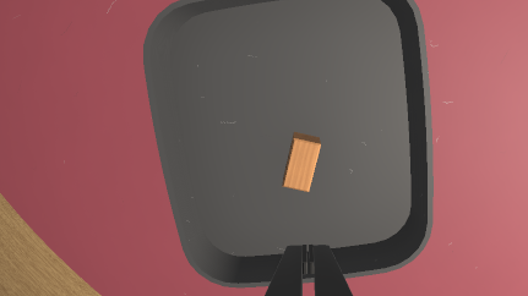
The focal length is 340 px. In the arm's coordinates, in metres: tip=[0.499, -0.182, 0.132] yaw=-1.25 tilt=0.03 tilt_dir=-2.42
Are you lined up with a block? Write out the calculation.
Block: at (301, 162)
Where the gripper would land: (304, 166)
Offset right in the image ≈ -0.002 m
Offset up in the image ≈ 0.003 m
Image right, in the arm's axes = (cos(yaw), sin(yaw)) = (cos(-1.25), sin(-1.25)) = (0.315, -0.949)
Image up, in the arm's axes = (-sin(yaw), cos(yaw)) = (0.949, 0.315)
Move = offset right * image right + offset up * image up = -0.002 * (0.315, -0.949) + 0.003 * (0.949, 0.315) = (0.002, 0.003) m
Target = tip + move = (0.499, -0.182) + (0.002, 0.003) = (0.501, -0.179) m
Distance to move = sqrt(0.002^2 + 0.003^2) = 0.004 m
Lined up (within 0.02 m)? 0.004 < 0.02, so yes
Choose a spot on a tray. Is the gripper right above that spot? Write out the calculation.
Tray: at (277, 88)
Where the gripper would land: (304, 166)
Offset right in the image ≈ -0.020 m
Offset up in the image ≈ 0.055 m
Image right, in the arm's axes = (cos(yaw), sin(yaw)) = (cos(-1.25), sin(-1.25)) = (0.315, -0.949)
Image up, in the arm's axes = (-sin(yaw), cos(yaw)) = (0.949, 0.315)
Move = offset right * image right + offset up * image up = -0.020 * (0.315, -0.949) + 0.055 * (0.949, 0.315) = (0.046, 0.036) m
Target = tip + move = (0.499, -0.182) + (0.046, 0.036) = (0.545, -0.146) m
Distance to move = sqrt(0.046^2 + 0.036^2) = 0.058 m
Lined up (within 0.02 m)? 0.058 >= 0.02, so no
